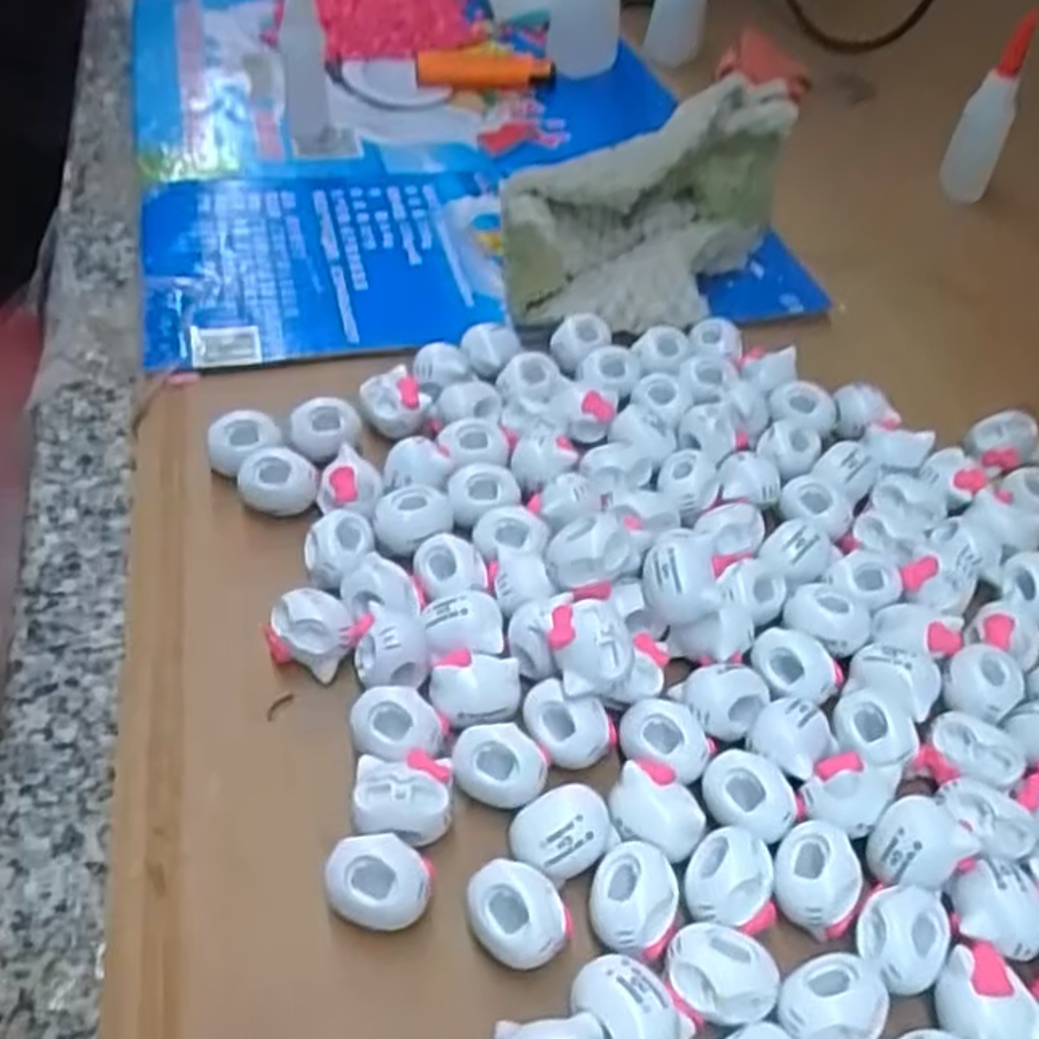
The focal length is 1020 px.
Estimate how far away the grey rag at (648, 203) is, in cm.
42.7
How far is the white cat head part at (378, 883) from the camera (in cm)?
24.8
